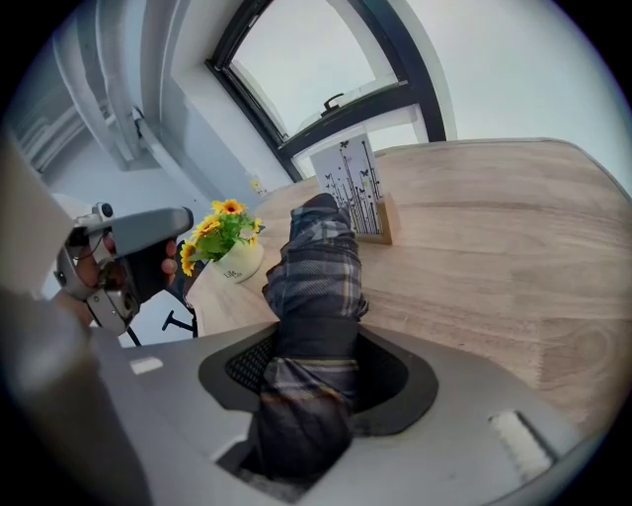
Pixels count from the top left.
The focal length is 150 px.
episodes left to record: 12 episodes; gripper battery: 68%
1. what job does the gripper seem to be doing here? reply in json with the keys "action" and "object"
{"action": "picking up or placing", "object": "folded plaid umbrella"}
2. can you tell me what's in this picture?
a gripper has a folded dark plaid umbrella between its jaws at a light wooden table, with a pot of yellow flowers, a printed card in a wooden holder and a dark-framed window behind.
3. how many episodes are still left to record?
12 episodes
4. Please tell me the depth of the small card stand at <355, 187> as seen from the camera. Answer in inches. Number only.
6.9
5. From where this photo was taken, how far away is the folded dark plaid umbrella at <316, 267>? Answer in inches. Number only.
3.8
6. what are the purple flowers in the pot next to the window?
they're yellow, not purple
